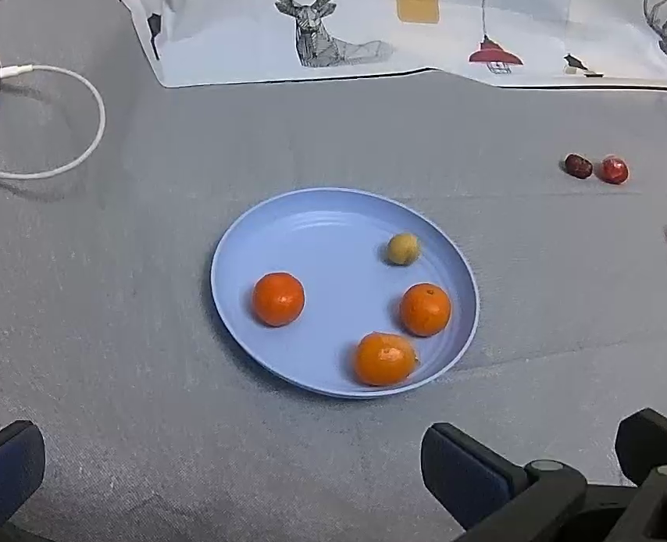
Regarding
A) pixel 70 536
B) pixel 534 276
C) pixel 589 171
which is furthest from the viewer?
pixel 589 171

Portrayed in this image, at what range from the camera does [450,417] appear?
381 mm

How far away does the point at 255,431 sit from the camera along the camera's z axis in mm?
351

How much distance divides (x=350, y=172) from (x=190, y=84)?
22.3 cm

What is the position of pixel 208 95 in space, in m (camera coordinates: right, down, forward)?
(-0.133, -0.194, 0.608)

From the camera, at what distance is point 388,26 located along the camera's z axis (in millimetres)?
726

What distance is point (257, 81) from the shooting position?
2.100ft

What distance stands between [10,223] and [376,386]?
253mm

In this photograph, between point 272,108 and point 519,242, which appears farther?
point 272,108

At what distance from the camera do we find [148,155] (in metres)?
0.494

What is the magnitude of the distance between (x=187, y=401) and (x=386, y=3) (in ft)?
1.985

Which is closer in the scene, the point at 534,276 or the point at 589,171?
the point at 534,276

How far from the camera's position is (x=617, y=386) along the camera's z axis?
1.358 feet

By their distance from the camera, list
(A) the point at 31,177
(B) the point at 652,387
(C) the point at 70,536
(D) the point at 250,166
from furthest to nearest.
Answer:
1. (D) the point at 250,166
2. (B) the point at 652,387
3. (A) the point at 31,177
4. (C) the point at 70,536

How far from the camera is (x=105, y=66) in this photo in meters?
0.452

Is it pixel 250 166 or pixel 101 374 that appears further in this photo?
pixel 250 166

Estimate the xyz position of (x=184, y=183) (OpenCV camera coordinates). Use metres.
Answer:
(-0.129, -0.077, 0.493)

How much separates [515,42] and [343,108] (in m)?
0.321

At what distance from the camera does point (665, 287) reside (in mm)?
496

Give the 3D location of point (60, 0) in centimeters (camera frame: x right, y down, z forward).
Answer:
(-22.9, -24.1, 42.7)

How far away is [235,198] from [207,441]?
0.230 m

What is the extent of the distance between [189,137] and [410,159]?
0.718ft

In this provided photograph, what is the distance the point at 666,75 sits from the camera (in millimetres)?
778
